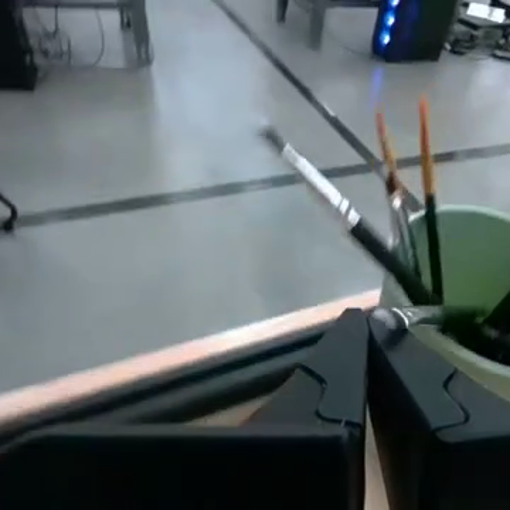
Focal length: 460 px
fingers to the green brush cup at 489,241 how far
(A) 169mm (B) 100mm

B

